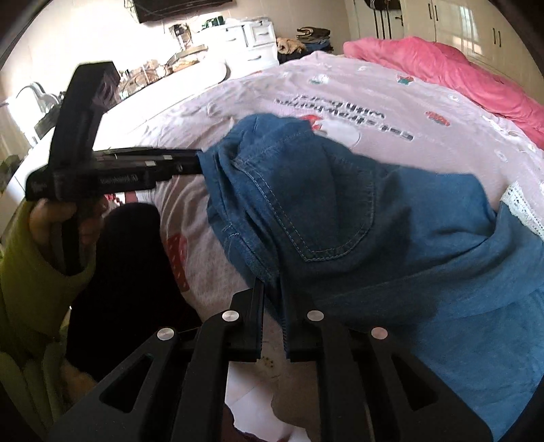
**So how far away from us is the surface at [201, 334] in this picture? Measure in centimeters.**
I'd estimate 6.4 centimeters.

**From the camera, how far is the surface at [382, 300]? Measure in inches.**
The surface at [382, 300] sits about 4.1 inches away.

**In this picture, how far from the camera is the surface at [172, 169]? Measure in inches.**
5.8 inches.

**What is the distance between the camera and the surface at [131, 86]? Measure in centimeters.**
It's roughly 89.8 centimeters from the lens.

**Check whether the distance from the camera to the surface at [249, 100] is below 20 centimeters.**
No

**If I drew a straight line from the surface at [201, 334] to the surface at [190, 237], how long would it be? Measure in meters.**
Roughly 0.154 meters in a straight line.

